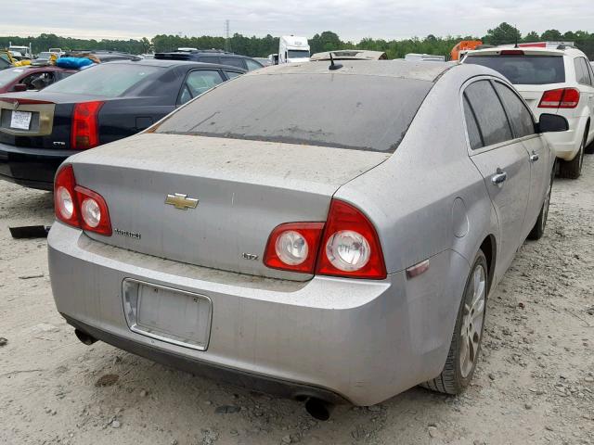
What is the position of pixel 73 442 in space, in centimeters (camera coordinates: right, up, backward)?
(-93, -92, -241)

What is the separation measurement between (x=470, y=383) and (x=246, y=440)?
1158 millimetres

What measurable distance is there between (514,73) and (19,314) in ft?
21.0

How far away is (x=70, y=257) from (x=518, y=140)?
9.00 feet

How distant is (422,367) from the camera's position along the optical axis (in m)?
2.21

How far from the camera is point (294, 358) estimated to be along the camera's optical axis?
6.52ft

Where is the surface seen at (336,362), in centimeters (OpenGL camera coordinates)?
(13, -48, -196)

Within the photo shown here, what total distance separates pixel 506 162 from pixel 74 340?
2607 millimetres

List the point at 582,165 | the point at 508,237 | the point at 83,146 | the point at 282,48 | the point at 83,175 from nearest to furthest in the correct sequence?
the point at 83,175 → the point at 508,237 → the point at 83,146 → the point at 582,165 → the point at 282,48

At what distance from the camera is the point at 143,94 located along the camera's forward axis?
578 cm

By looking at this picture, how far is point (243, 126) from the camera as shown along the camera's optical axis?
9.07ft

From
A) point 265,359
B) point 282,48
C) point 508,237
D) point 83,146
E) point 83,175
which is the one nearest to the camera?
point 265,359

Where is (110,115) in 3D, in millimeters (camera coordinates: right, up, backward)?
(-1711, 985, -5328)

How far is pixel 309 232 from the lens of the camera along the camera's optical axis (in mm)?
2014

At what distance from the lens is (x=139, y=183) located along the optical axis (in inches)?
90.9

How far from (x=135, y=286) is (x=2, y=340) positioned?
1.48 meters

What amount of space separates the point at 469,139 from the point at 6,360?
8.65 ft

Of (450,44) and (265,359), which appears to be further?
(450,44)

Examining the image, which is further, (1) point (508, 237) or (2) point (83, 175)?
(1) point (508, 237)

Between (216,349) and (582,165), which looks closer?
(216,349)

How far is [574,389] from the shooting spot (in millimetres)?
2850

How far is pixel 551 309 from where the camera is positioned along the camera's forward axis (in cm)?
382

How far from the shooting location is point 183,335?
2.18 meters
